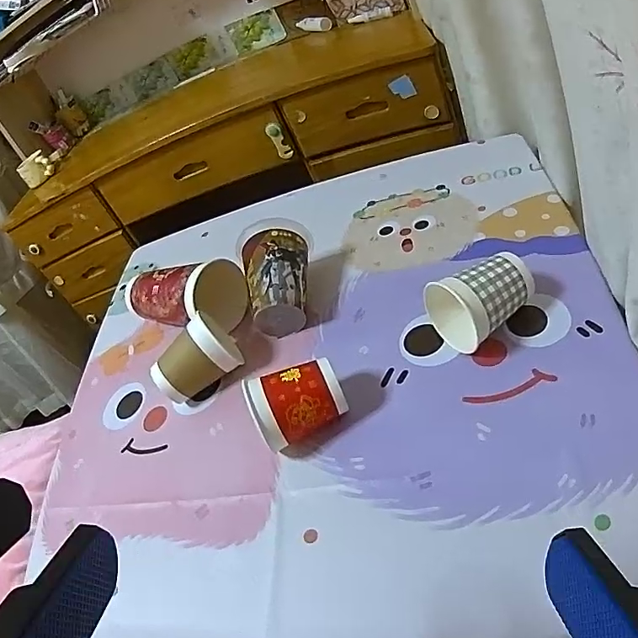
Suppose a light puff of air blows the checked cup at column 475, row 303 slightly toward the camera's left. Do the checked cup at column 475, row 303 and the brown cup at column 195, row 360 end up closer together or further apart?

closer together

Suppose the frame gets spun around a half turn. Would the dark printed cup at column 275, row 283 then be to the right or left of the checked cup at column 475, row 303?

right

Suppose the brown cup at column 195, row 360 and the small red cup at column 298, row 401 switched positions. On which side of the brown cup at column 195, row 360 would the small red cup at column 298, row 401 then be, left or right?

left

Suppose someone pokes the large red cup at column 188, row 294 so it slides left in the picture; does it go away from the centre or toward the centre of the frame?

away from the centre

